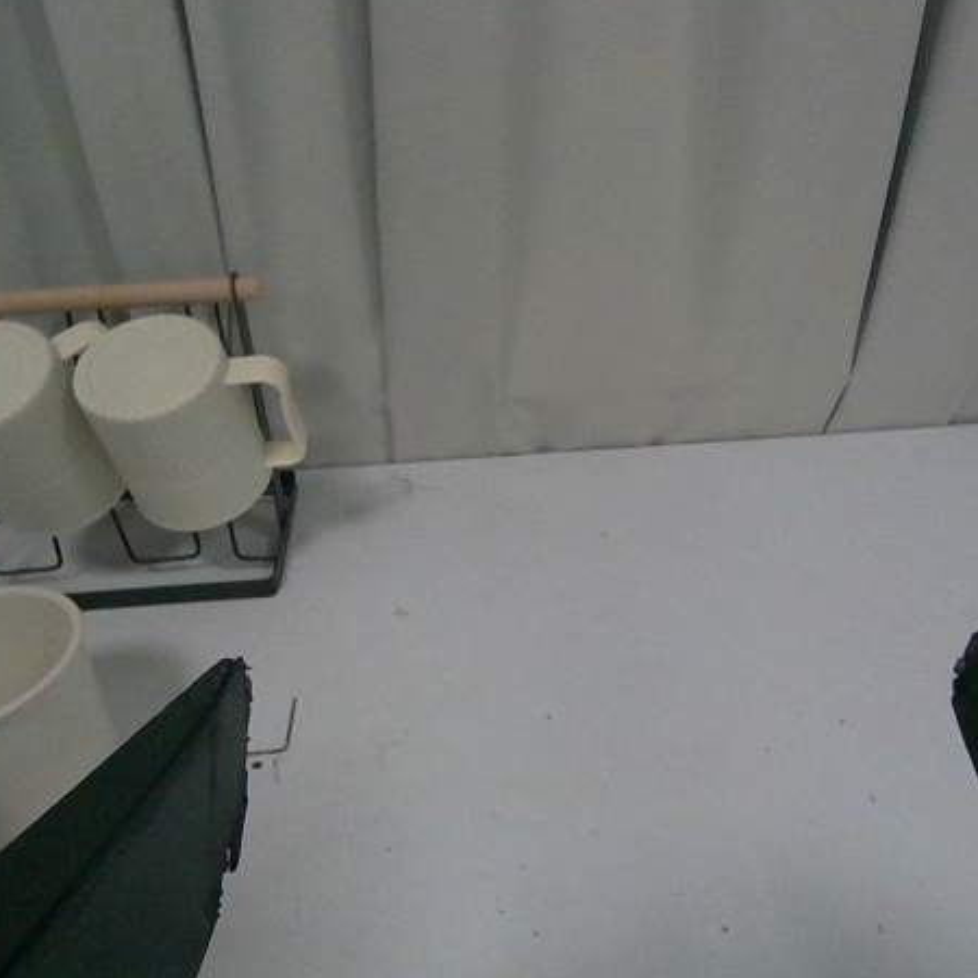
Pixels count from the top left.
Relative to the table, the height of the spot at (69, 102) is 270 mm.
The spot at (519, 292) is 142 mm above the table.
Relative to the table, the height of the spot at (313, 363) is 97 mm.
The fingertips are 264 mm off the table.
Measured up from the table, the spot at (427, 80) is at 276 mm.
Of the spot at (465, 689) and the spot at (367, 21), the spot at (367, 21) is higher.
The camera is 335 mm above the table.
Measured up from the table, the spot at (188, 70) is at 286 mm.
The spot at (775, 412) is 28 mm above the table.
